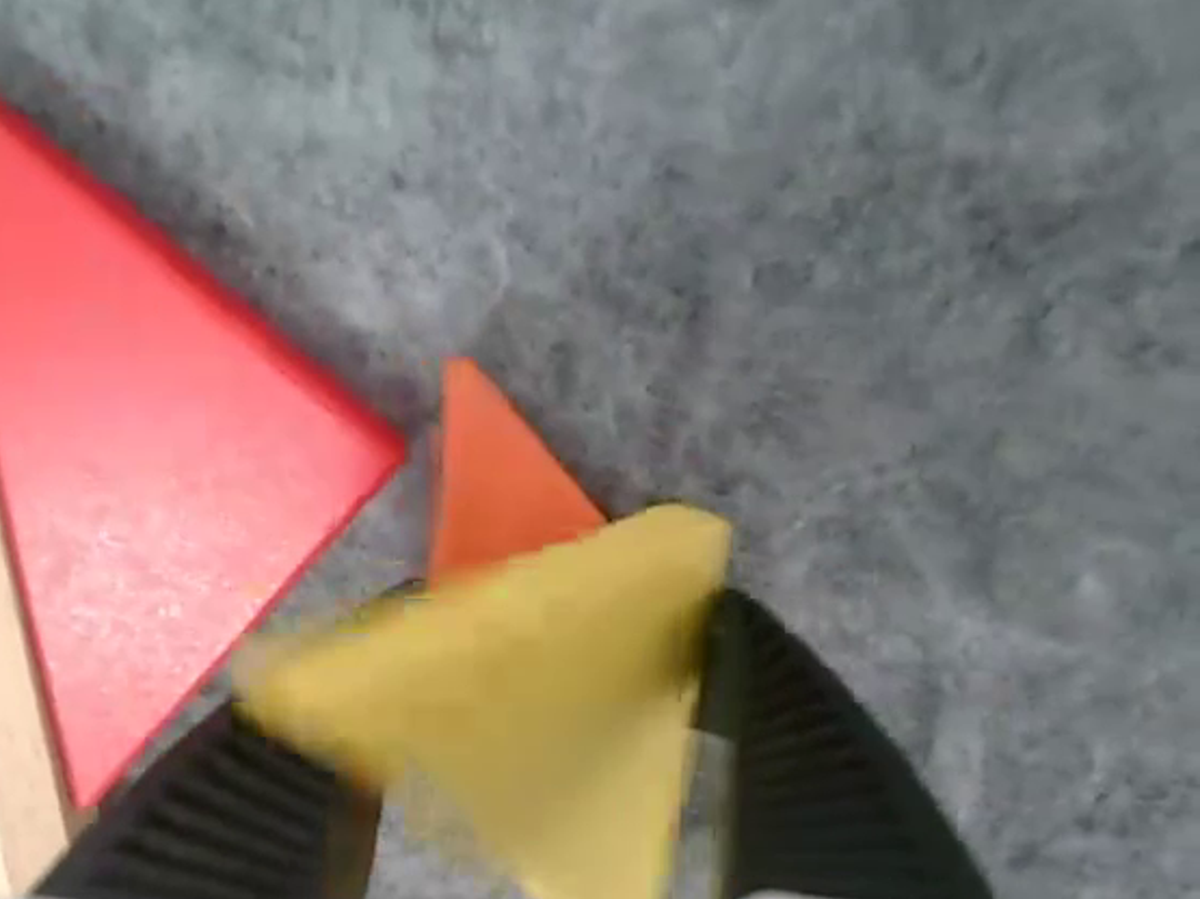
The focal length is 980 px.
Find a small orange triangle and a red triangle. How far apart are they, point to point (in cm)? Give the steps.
Small orange triangle: pixel (496, 495), depth ≈ 12.7 cm
Red triangle: pixel (139, 450), depth ≈ 12.2 cm
Gap across the image ≈ 4.4 cm
Depth gap = 12.7 - 12.2 = 0.5 cm
Distance = sqrt(gap across the image^2 + depth gap^2) = sqrt(4.4^2 + 0.5^2) = 4.4 cm
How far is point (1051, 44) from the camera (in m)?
0.115
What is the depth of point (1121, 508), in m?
0.131
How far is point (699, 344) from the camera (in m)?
0.126
